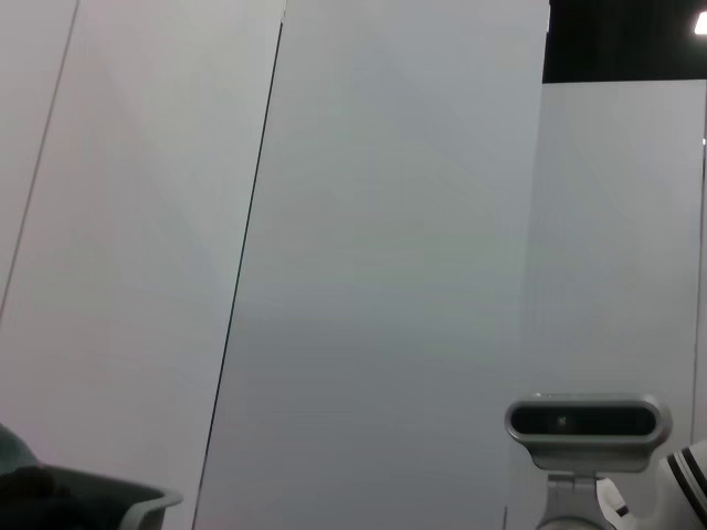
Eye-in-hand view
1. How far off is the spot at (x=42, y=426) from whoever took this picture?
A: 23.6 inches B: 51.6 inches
A
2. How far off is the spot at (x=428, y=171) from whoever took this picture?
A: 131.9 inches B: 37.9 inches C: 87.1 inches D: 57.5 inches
B
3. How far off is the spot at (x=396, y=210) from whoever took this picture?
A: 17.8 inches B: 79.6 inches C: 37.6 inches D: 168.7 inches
C
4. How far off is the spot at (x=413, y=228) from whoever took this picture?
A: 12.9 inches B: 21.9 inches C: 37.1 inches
C
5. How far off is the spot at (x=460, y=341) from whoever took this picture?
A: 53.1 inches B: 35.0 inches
B
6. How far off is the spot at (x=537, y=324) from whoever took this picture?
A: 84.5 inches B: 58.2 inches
B
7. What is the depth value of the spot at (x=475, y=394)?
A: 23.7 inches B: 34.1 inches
B
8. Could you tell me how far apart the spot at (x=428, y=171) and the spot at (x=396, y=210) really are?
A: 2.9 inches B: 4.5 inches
A
